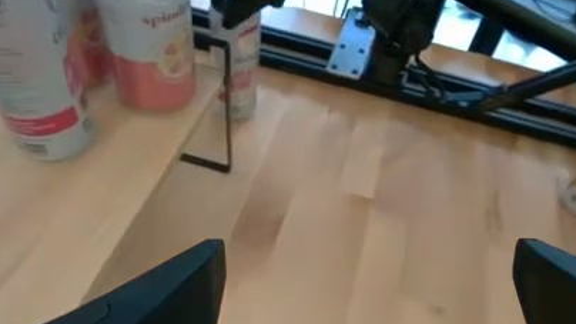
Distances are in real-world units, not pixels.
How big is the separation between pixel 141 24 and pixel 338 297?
1.013ft

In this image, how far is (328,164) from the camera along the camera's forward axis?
58.1 cm

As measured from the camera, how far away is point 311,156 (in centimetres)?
58.8

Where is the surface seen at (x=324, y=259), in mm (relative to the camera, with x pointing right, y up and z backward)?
(40, -104, -492)

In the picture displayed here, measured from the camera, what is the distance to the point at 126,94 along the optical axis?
1.289 feet

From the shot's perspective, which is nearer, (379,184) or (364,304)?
(364,304)

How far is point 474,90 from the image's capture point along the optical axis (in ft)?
2.237

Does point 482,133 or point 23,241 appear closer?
point 23,241

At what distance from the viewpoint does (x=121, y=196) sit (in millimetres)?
348

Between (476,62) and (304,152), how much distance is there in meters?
0.368

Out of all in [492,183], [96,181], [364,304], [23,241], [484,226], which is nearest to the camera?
[23,241]

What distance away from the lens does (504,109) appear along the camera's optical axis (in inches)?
26.05

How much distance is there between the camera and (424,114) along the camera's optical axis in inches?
25.96

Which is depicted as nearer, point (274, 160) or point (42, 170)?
point (42, 170)

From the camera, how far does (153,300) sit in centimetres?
7.5

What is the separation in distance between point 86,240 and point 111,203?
0.033 m

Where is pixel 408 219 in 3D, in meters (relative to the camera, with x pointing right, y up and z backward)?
(0.143, -0.068, -0.536)

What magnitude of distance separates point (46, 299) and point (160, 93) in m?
0.173

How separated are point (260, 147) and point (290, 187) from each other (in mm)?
72

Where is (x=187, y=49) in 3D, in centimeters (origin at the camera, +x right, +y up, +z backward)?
(-7.9, 8.9, -37.4)

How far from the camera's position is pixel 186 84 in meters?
0.394

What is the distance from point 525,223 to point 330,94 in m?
0.313

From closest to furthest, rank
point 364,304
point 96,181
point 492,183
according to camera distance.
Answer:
point 96,181 → point 364,304 → point 492,183
